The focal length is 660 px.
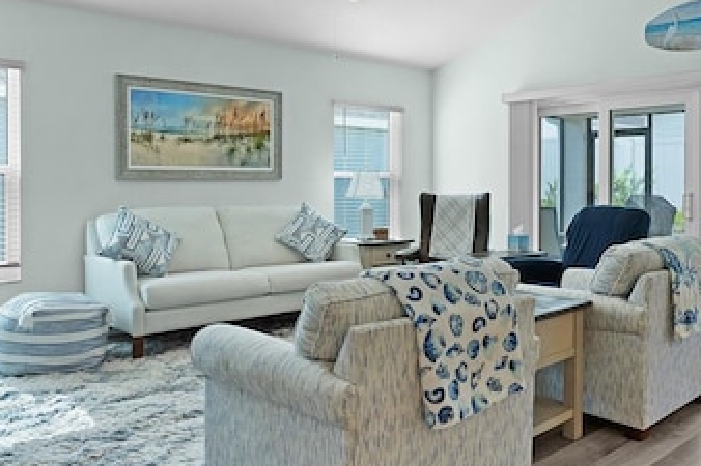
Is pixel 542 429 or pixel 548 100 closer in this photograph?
pixel 542 429

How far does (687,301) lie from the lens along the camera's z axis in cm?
298

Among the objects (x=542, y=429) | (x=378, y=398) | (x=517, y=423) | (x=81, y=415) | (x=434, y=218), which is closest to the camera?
(x=378, y=398)

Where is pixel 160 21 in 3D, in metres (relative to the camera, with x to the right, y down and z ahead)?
(-1.48, -1.71, 5.56)

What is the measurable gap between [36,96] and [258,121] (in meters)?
1.74

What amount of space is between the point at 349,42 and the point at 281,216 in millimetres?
1798

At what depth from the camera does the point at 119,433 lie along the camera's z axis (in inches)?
130

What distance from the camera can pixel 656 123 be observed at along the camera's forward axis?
5241 millimetres

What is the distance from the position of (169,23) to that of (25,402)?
10.3 feet

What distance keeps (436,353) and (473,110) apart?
527cm

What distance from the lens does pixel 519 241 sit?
521 centimetres

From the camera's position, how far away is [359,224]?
22.9ft

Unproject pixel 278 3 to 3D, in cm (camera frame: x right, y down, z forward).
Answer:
(-55, -188, 547)

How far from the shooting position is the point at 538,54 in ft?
19.9

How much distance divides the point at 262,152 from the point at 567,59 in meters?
2.93

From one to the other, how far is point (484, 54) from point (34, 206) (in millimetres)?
4220

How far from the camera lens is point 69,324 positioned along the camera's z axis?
4.33 m

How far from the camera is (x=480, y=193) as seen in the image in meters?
6.35

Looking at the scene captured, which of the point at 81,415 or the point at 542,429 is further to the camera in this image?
the point at 81,415

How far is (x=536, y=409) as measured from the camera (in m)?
2.98

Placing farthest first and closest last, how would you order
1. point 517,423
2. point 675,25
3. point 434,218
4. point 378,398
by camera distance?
point 434,218 > point 675,25 > point 517,423 > point 378,398

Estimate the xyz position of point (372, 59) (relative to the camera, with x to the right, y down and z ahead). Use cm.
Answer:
(25, -180, 676)

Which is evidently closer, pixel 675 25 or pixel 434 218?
pixel 675 25
